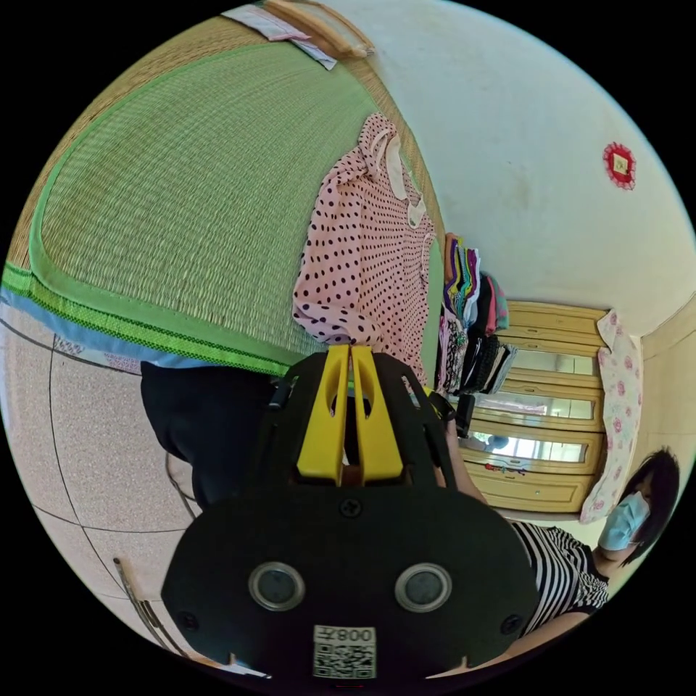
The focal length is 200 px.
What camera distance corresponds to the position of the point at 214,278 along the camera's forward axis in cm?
18.1

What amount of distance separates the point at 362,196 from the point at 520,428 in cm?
257.2

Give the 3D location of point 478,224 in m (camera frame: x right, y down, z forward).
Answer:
(0.996, -1.033, 1.229)

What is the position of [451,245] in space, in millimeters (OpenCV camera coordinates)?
(805, -889, 1397)

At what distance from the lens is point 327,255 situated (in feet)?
1.06

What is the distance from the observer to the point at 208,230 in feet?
0.54

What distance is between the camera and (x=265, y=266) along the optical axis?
236mm

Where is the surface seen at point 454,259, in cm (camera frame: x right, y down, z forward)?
(80.5, -74.6, 137.4)

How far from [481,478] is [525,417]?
840 mm

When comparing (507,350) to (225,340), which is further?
(507,350)

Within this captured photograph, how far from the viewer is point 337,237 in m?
0.34

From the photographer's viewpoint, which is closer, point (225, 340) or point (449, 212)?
point (225, 340)

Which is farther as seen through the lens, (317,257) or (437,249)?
(437,249)

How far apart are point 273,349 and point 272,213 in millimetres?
188

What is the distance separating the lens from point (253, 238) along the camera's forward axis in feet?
0.70

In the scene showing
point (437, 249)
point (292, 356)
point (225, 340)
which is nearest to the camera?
point (225, 340)

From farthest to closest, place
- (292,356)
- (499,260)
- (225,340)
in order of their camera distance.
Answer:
1. (499,260)
2. (292,356)
3. (225,340)

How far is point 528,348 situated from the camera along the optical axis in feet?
5.91

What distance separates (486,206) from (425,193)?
0.60 m

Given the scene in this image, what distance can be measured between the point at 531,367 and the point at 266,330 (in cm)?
264.4

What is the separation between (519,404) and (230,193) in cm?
269.4

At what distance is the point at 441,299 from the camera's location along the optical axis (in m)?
1.32

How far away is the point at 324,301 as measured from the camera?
0.32 m
